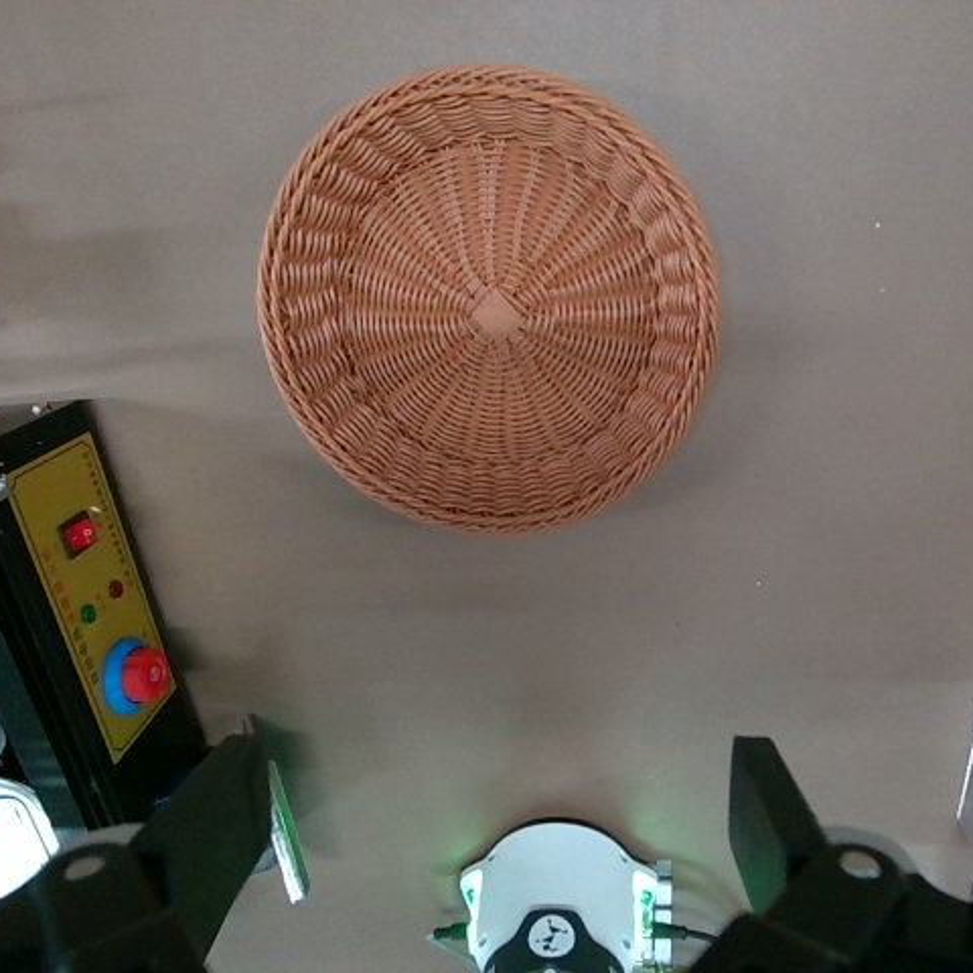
lateral gap from the jaws to the basket at (489, 294) (centimeters; use signs: + is left): 3.6
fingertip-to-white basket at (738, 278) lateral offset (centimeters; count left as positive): No white basket in view
